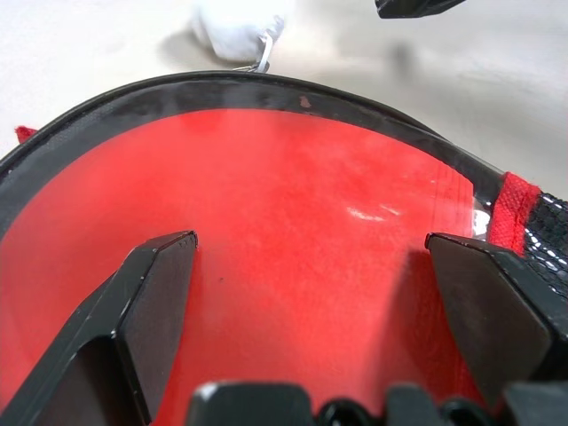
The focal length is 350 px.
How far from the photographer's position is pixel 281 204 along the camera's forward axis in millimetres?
117

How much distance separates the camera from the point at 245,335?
0.095 metres

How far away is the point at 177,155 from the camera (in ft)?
0.430

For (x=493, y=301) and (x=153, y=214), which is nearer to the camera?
(x=493, y=301)

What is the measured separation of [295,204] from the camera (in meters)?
0.117

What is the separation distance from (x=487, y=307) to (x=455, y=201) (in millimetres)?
54

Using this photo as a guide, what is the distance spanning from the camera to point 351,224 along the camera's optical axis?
0.372ft

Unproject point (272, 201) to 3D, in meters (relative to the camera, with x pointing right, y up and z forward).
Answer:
(-0.004, 0.004, 0.118)

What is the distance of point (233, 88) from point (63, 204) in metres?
0.084

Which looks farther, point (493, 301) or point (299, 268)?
point (299, 268)

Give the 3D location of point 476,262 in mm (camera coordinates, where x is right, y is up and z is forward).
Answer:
(43, -11, 78)

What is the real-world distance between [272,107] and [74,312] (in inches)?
4.41

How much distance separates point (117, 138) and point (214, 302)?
7.9cm

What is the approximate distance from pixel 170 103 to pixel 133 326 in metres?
0.111

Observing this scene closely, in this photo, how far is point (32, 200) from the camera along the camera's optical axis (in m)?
0.116

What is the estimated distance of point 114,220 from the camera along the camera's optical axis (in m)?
0.113

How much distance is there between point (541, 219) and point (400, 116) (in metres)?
0.067

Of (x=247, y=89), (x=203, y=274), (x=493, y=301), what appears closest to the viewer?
(x=493, y=301)

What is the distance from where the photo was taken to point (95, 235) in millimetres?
108

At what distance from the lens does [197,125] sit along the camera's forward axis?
0.463ft

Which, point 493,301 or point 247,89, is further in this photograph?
point 247,89

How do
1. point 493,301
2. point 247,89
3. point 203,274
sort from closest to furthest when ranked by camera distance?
point 493,301
point 203,274
point 247,89

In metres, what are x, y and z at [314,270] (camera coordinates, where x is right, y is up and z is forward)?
(0.009, -0.017, 0.105)
